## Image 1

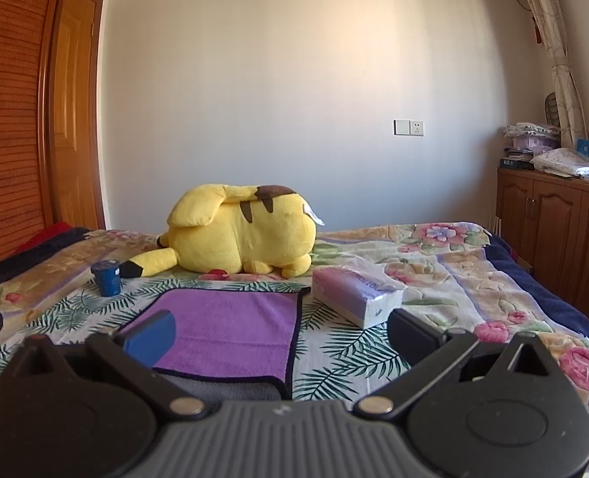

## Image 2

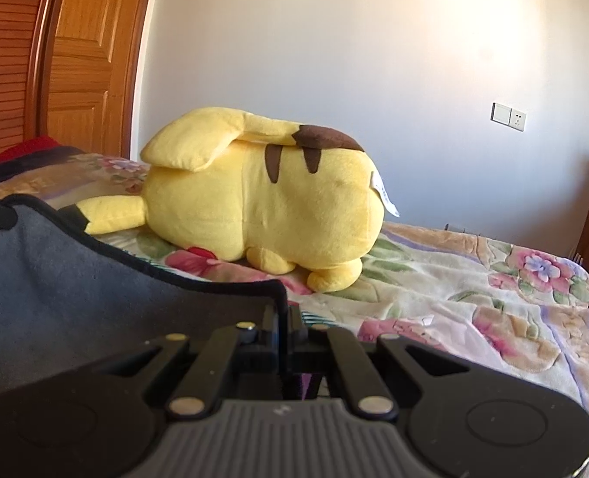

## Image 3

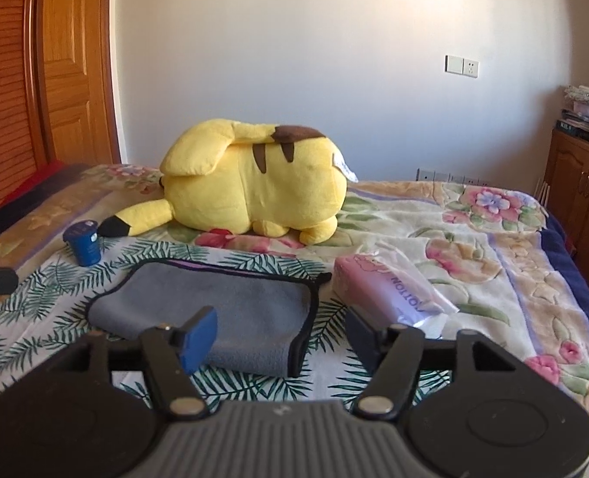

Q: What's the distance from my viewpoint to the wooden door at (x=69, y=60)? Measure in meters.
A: 1.17 m
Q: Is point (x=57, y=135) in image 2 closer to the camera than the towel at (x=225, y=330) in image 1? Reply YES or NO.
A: NO
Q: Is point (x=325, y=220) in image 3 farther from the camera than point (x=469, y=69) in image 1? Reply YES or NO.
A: NO
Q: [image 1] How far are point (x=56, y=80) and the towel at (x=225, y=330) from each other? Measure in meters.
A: 1.80 m
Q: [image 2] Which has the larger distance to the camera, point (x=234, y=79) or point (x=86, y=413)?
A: point (x=234, y=79)
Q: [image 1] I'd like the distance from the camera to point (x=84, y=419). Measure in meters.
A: 0.04 m
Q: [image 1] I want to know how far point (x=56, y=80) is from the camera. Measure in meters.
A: 1.28 m
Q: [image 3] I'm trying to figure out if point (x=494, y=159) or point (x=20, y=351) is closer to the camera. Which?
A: point (x=20, y=351)
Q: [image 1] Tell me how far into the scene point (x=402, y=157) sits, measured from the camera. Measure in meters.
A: 1.65 m
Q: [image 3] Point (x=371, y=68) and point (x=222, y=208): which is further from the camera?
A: point (x=371, y=68)
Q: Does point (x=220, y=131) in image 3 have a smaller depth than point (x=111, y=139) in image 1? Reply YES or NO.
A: YES
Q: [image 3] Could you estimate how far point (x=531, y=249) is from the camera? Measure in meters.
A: 0.59 m
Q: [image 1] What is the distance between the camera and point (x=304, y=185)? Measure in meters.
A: 1.75 m
